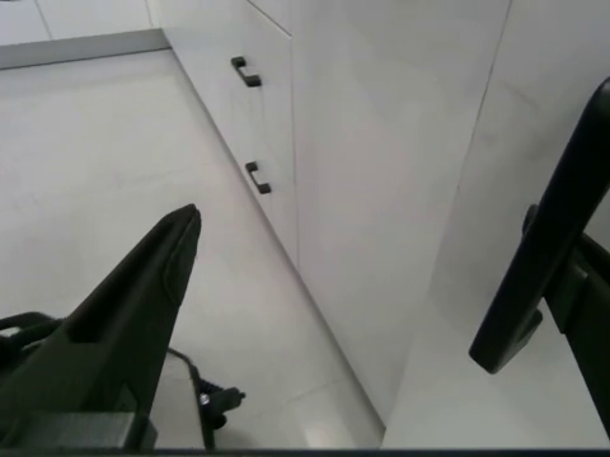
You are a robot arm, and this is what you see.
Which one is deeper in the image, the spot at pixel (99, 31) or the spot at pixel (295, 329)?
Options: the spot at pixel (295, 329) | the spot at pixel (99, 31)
the spot at pixel (99, 31)
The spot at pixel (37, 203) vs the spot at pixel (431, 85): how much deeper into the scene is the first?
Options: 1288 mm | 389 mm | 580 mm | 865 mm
865 mm
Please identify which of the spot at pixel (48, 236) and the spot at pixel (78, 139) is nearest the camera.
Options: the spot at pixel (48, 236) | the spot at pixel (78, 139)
the spot at pixel (48, 236)
